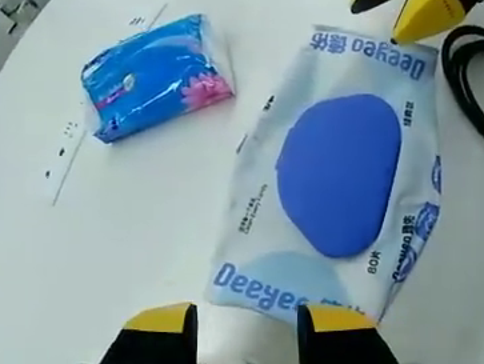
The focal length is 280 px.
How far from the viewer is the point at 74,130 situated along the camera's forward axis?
0.289 m

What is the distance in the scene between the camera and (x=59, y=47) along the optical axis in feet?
1.291

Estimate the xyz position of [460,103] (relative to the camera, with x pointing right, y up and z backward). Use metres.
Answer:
(0.167, 0.060, -0.162)

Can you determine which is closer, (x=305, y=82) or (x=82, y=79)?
(x=305, y=82)

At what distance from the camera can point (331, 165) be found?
168 millimetres

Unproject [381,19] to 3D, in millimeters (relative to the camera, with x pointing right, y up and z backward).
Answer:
(129, 151, -207)

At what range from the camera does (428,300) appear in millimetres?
140

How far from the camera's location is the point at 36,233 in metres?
0.265

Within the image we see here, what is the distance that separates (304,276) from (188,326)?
0.290ft

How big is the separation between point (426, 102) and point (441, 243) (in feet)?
0.325

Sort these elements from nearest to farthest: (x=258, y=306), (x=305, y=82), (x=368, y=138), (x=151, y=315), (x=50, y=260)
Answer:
(x=151, y=315) → (x=258, y=306) → (x=368, y=138) → (x=305, y=82) → (x=50, y=260)

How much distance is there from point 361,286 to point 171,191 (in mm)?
155

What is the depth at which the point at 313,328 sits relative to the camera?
8.4 cm

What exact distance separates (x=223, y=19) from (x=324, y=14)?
4.19 inches

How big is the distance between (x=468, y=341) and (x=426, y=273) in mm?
65

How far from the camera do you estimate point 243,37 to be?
0.808 feet

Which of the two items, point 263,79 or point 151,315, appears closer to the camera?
point 151,315

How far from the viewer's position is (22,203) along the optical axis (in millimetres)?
292

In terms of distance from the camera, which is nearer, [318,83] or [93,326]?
[318,83]

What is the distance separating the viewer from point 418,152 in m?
0.160

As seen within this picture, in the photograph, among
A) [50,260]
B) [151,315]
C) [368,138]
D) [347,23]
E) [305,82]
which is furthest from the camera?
[50,260]

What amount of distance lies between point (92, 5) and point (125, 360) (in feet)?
1.876

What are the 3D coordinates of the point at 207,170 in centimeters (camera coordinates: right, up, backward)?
(-2.6, 0.9, -21.4)
